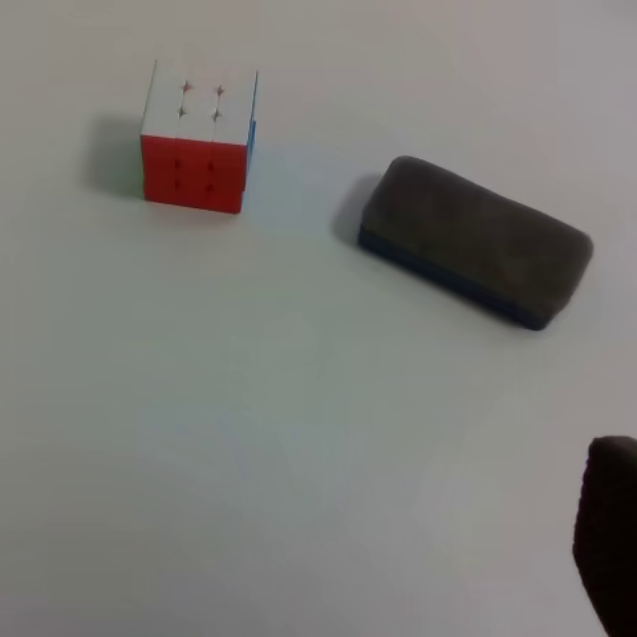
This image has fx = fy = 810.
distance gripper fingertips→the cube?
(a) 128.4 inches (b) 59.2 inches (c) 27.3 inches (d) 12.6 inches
d

